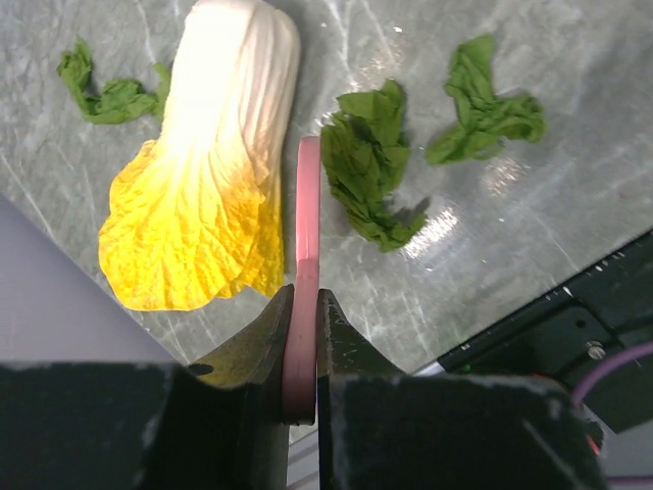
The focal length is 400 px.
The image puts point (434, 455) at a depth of 3.0 centimeters.
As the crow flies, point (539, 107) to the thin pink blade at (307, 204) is 17.7 centimeters.
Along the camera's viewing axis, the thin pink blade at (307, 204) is 15.9 centimeters out.
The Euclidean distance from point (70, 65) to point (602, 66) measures 39.0 centimeters.
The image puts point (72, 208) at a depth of 39.9 centimeters.
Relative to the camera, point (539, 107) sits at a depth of 24.4 centimeters.
